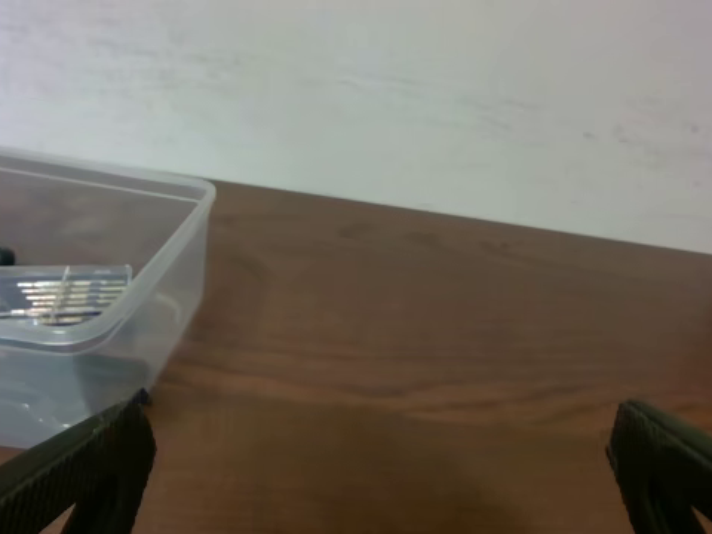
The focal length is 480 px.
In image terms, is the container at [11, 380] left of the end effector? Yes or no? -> yes
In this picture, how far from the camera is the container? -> Close to 22.6 cm.
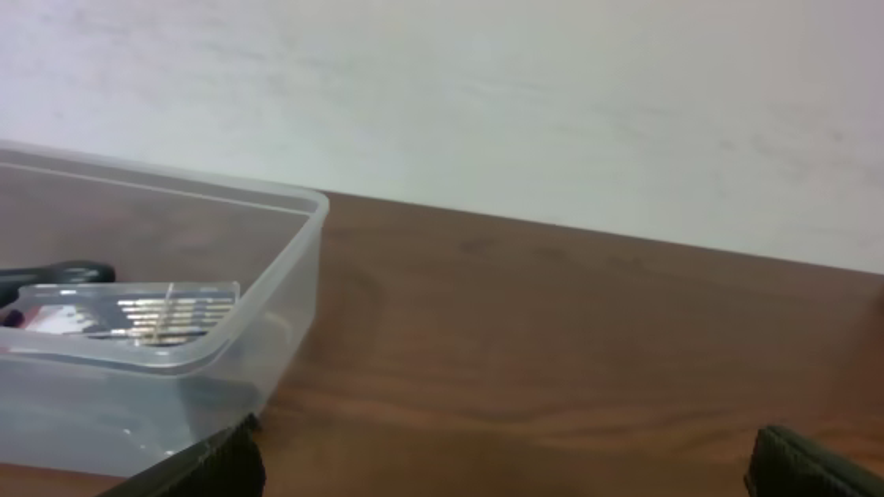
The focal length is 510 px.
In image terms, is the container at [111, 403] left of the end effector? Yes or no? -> yes
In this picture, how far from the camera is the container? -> Close to 22.3 cm.
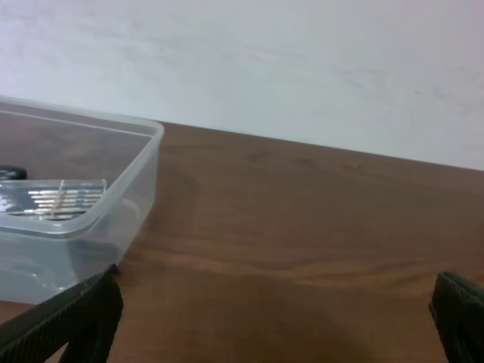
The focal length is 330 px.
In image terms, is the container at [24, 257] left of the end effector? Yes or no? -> yes
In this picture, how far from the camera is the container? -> Close to 22.4 cm.
